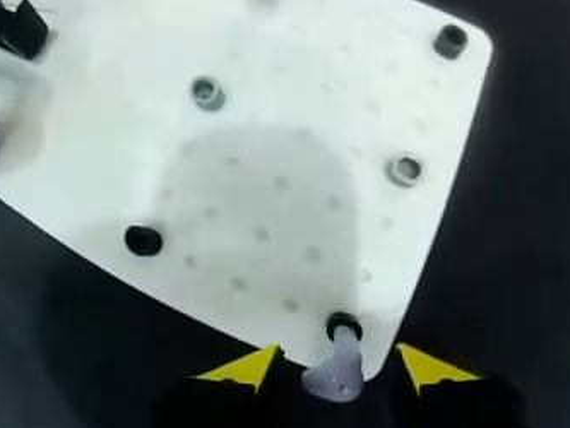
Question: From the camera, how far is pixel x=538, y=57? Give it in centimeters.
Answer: 13.1 cm

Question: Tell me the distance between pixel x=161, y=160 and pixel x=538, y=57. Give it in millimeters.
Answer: 177 mm

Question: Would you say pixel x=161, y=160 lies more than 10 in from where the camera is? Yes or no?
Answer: no

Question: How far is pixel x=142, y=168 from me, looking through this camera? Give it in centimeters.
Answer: 13.8 cm

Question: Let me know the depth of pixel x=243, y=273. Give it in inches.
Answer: 5.1 in

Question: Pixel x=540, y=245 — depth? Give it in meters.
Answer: 0.124 m

